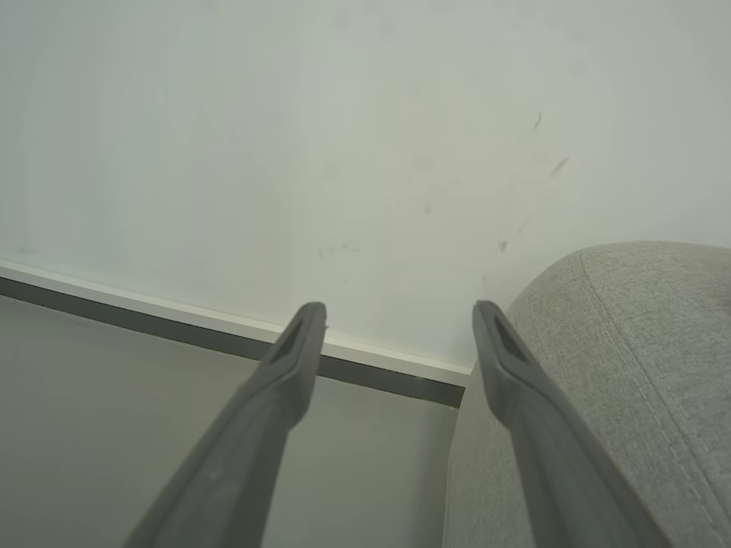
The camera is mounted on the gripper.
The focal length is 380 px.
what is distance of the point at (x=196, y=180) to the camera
46.1 cm
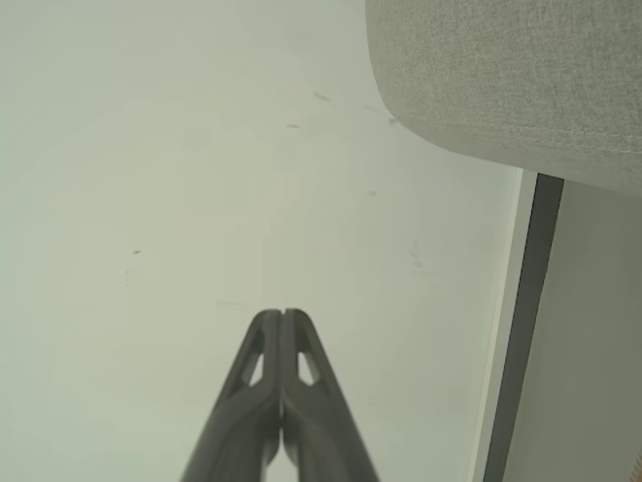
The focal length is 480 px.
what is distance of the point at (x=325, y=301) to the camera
68.8 cm
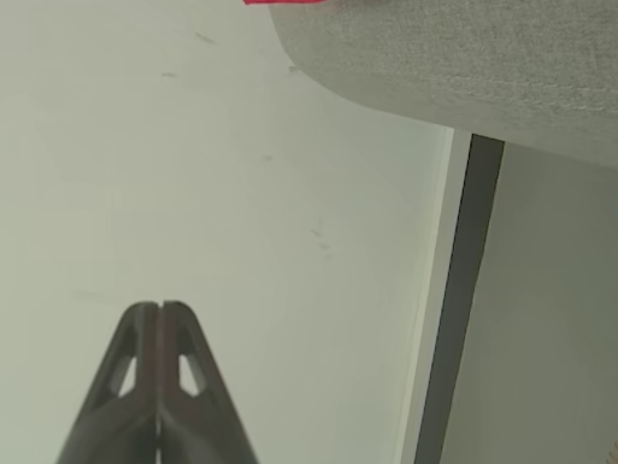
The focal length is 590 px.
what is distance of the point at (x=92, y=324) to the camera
64.4 cm
